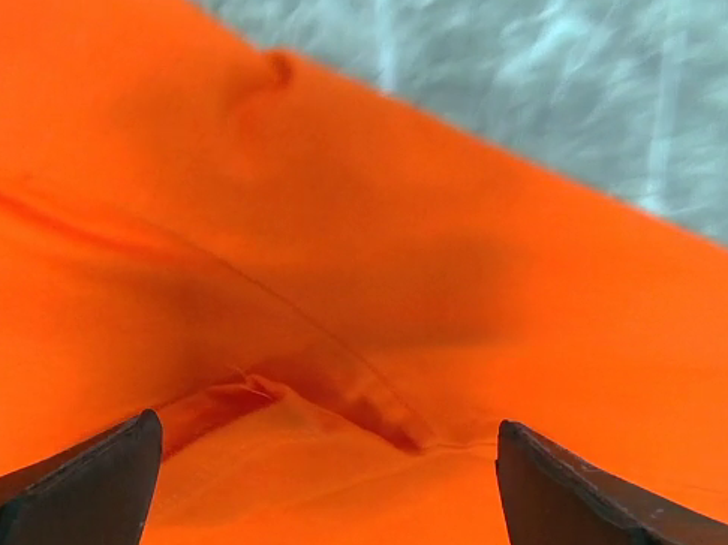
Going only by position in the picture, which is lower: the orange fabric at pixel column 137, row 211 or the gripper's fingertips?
The gripper's fingertips are lower in the picture.
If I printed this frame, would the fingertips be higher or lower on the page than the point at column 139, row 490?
In the frame, the fingertips appear higher than the point at column 139, row 490.
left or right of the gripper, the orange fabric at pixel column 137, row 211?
Left for the orange fabric.
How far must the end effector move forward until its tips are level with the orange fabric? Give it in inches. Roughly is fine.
Something like 2in.
